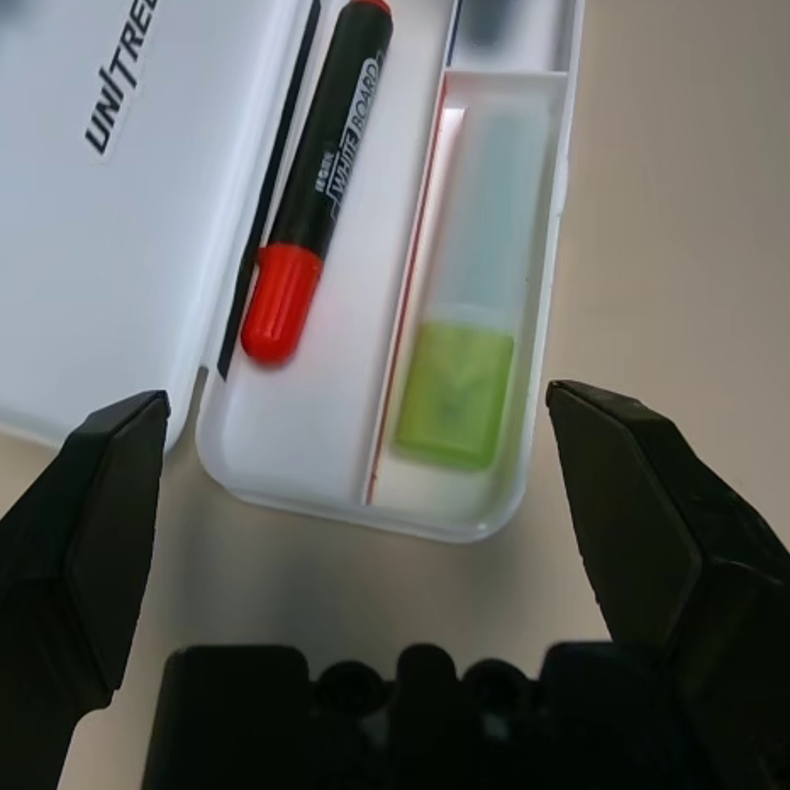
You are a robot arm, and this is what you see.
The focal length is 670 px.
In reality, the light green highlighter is 0.027 m wide.
